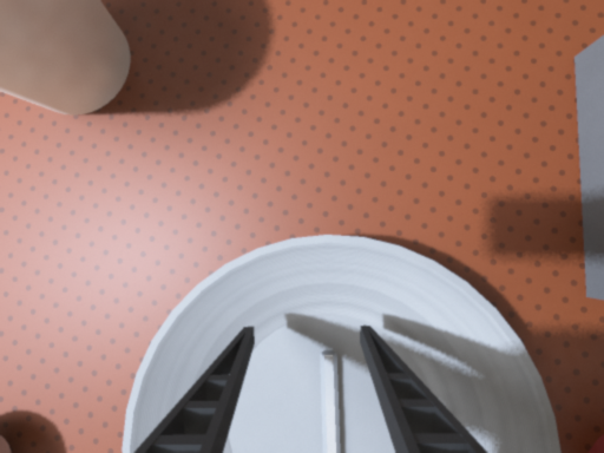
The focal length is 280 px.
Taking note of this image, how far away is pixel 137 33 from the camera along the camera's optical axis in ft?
0.490

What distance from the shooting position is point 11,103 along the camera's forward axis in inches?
5.92

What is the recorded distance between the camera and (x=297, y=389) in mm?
127

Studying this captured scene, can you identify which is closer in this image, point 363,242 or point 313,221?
point 363,242

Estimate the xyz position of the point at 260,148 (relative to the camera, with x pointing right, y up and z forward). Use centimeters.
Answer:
(-2.1, 3.9, 14.1)

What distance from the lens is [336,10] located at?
144mm

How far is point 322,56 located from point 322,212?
0.259 feet

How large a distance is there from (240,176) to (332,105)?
2.25 inches

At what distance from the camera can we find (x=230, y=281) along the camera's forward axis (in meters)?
0.115

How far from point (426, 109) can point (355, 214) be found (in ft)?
0.201

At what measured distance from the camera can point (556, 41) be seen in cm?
13.6

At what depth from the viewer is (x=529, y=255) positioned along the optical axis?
12.9 centimetres

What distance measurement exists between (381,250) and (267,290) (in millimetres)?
50

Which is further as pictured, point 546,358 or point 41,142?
point 41,142

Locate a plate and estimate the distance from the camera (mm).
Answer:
[327,314], 128 mm

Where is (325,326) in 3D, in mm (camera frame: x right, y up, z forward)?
(10, -45, 128)

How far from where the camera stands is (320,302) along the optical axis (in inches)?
4.96
